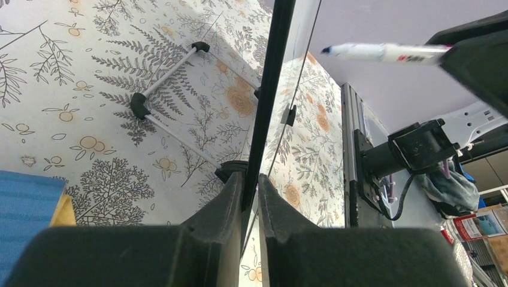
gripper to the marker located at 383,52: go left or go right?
right
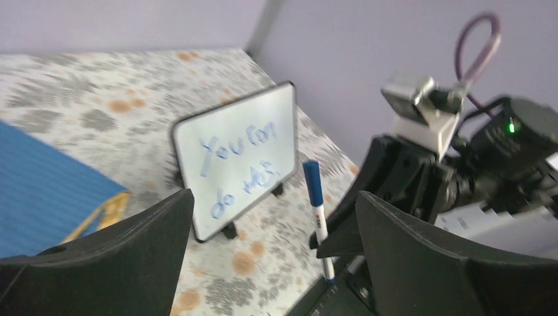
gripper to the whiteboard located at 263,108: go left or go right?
left
